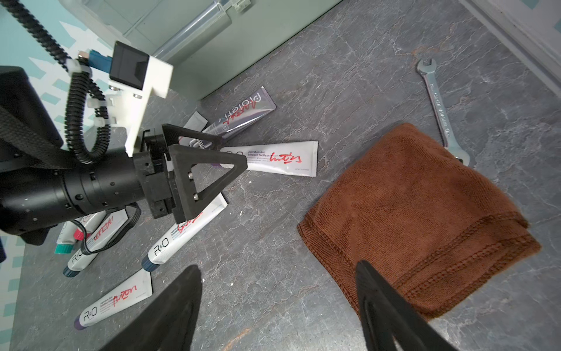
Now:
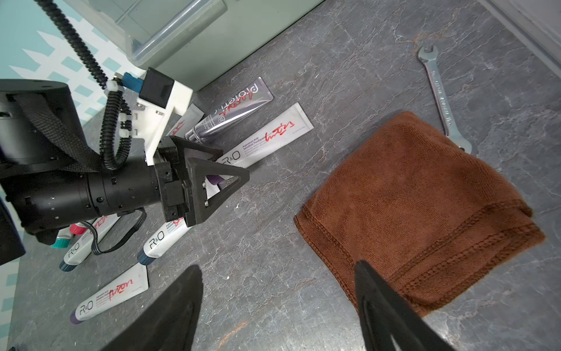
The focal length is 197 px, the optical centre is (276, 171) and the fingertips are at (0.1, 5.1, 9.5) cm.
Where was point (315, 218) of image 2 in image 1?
[318, 227]
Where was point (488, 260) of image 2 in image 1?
[486, 269]
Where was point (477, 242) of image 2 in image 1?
[475, 252]
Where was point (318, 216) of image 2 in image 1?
[321, 225]
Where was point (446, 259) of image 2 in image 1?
[446, 267]
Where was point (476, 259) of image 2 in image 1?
[475, 269]
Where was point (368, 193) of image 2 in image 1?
[370, 203]
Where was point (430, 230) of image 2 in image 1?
[430, 239]
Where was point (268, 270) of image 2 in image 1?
[271, 277]
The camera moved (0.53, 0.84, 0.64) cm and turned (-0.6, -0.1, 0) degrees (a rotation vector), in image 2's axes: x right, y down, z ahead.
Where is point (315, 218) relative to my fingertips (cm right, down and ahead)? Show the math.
Same point in image 1: (318, 227)
Lens distortion: small
With the camera's turn undone = (318, 227) rotated by (0.6, 0.1, 0) degrees = (318, 225)
Disparity in y = 225 − 218 = 7 px, too small to triangulate
Depth by eye ≈ 22.1 cm
Right of the camera ≈ 4.4 cm
Down from the camera ≈ 4.9 cm
From the fingertips = (right, down, depth) − fingertips = (4.4, 4.9, 22.1) − (0.1, 5.1, 9.5) = (4.3, -0.2, 12.6) cm
Between the fingers? no
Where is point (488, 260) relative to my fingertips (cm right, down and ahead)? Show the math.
Same point in image 1: (486, 269)
Lens distortion: small
With the camera's turn undone = (486, 269) rotated by (0.6, 0.1, 0) degrees = (486, 267)
Disparity in y = 267 − 260 = 7 px, too small to triangulate
Depth by eye ≈ 16.7 cm
Right of the camera ≈ 18.1 cm
Down from the camera ≈ 7.1 cm
From the fingertips = (right, down, depth) − fingertips = (18.1, 7.1, 16.7) − (0.1, 5.1, 9.5) = (18.0, 2.0, 7.2) cm
Between the fingers? no
